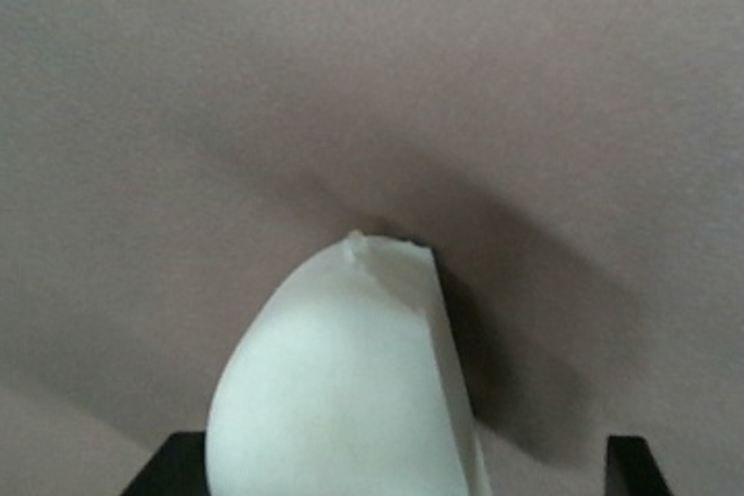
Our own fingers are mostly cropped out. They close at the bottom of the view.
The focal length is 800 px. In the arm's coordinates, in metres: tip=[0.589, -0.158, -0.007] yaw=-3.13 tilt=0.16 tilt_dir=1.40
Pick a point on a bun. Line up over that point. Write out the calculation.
Bun: pixel (348, 472)
Where the gripper would land: (406, 493)
Gap right in the picture ~ -0.005 m
Gap up in the picture ~ 0.029 m
Picture right, in the arm's axes = (cos(yaw), sin(yaw)) = (cos(-3.13), sin(-3.13)) = (-1.000, -0.012)
Picture up, in the arm's axes = (-sin(yaw), cos(yaw)) = (0.012, -1.000)
Move = gap right * picture right + gap up * picture up = -0.005 * (-1.000, -0.012) + 0.029 * (0.012, -1.000) = (0.005, -0.029) m
Target = tip + move = (0.589, -0.158) + (0.005, -0.029) = (0.594, -0.187) m
Length of the move = sqrt(0.005**2 + (-0.029)**2) = 0.029 m
Lined up before moving (within 0.02 m)? 0.029 >= 0.02, so no
